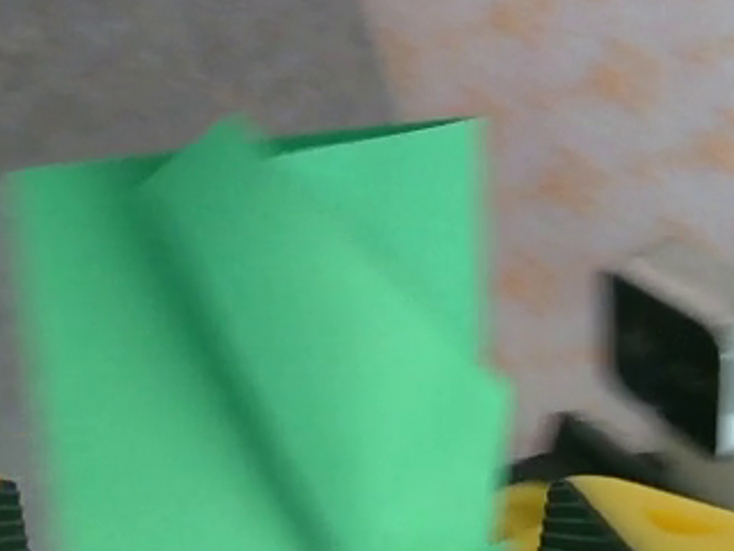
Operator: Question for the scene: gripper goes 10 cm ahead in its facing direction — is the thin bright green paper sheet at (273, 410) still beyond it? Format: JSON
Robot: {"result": false}
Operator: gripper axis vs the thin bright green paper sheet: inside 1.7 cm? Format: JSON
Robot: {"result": false}
